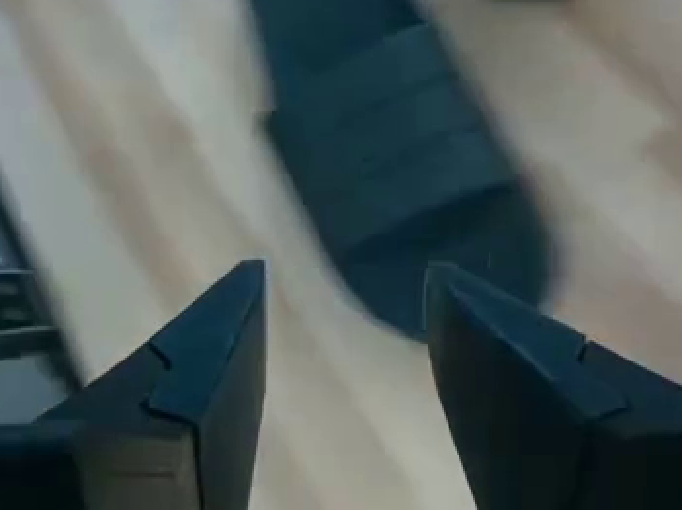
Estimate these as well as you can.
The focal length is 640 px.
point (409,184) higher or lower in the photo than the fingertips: higher
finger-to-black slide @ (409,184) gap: 14.9 centimetres
